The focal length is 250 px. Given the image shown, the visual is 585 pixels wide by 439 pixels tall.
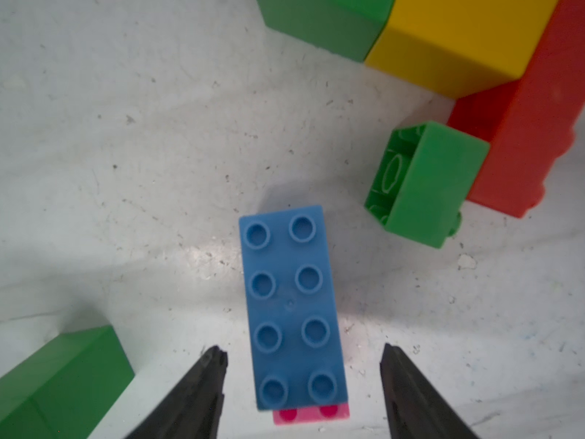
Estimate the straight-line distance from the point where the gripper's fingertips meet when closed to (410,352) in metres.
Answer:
0.061

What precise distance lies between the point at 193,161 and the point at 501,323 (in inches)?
6.26

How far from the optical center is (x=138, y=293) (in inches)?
4.91

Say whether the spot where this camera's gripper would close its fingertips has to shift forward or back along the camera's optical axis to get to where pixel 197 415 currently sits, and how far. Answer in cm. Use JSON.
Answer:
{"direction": "back", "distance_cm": 1.9}

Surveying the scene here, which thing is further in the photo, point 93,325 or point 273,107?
point 93,325

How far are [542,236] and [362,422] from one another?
0.407 ft

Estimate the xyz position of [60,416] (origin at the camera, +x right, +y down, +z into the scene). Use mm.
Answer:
(-93, 74, 103)

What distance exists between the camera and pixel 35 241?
12.2cm

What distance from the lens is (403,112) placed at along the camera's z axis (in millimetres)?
95

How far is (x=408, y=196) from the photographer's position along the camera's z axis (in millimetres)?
72

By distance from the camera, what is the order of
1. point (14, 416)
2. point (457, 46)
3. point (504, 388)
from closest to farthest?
point (457, 46)
point (14, 416)
point (504, 388)

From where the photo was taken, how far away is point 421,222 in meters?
0.073

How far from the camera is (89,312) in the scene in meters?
0.130

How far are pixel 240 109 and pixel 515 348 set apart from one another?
0.547ft

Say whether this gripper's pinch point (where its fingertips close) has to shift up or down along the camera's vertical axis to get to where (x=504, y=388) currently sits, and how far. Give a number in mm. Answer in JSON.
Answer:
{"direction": "down", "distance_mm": 31}

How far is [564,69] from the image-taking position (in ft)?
0.200

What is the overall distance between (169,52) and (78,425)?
0.487 ft

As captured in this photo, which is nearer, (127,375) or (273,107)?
(273,107)

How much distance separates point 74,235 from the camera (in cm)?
12.0

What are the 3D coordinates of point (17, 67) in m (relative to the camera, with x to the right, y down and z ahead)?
(-0.109, -0.057, 0.104)

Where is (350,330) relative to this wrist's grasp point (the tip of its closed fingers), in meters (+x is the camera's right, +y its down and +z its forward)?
(0.024, 0.000, 0.025)

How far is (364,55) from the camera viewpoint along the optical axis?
8.5 centimetres

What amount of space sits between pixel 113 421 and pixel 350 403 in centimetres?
13.6

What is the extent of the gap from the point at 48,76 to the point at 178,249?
0.266ft

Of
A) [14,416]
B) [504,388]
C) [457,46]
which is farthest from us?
[504,388]

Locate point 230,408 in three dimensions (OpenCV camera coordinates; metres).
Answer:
(-0.034, 0.097, 0.137)

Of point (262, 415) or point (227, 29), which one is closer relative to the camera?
point (227, 29)
